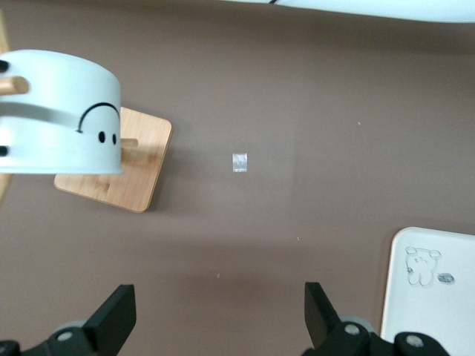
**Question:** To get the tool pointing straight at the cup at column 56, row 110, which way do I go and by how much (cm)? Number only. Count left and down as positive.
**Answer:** (12.1, -10.9)

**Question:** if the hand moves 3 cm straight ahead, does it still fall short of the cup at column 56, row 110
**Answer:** Yes.

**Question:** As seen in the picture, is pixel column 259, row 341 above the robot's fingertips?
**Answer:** No.

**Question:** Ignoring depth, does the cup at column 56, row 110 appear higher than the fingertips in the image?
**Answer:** Yes.

